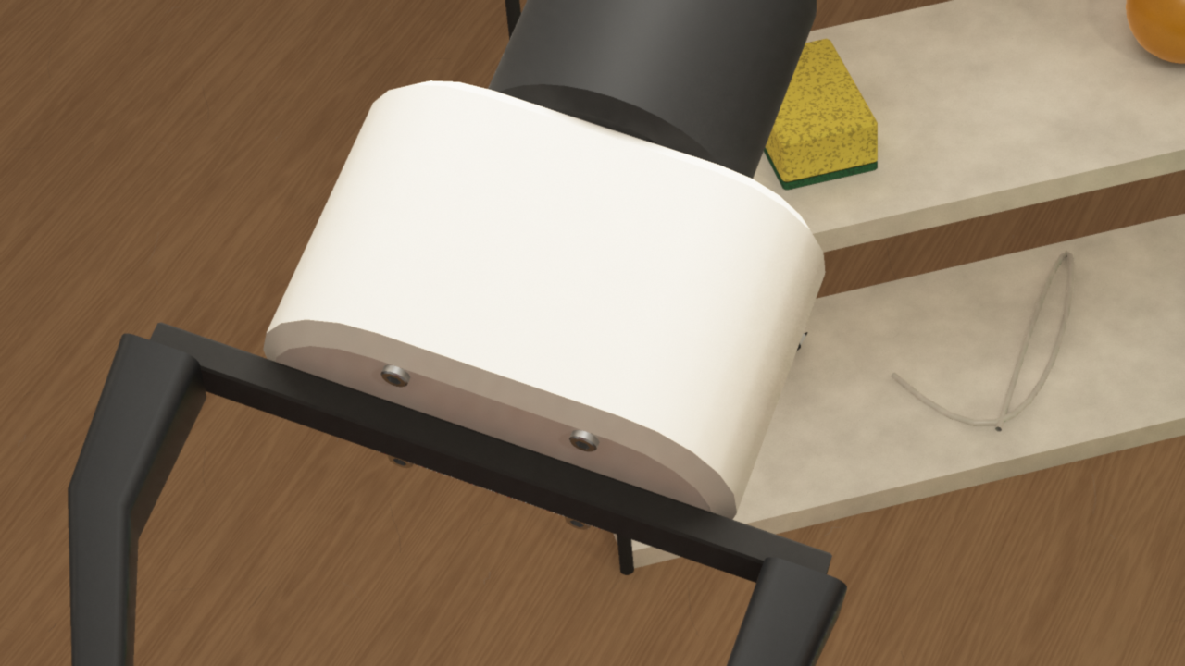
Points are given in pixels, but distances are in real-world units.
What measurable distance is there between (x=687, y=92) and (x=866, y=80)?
1420 mm

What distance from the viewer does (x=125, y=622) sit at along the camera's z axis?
0.47m

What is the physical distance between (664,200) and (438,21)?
197.1cm

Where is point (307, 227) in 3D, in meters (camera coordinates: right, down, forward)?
(-0.225, -0.084, 2.247)

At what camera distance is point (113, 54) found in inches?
96.09

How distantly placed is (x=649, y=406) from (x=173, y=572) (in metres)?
1.54

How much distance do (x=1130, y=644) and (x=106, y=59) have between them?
1.05 m

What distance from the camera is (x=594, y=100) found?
0.50m

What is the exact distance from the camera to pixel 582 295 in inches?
18.99

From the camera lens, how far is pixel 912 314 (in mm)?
2094

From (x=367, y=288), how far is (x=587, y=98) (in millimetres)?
52

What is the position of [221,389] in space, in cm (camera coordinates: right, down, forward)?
(-6.5, 1.0, 49.9)

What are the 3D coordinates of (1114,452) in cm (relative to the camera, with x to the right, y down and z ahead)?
(36.7, 8.4, 199.7)

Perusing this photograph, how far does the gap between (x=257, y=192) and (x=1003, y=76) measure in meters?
0.67

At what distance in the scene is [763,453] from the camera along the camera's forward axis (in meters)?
2.00

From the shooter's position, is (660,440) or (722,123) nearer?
(660,440)

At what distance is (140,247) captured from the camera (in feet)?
7.36

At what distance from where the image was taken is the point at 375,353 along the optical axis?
0.48 metres

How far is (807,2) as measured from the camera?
1.730ft
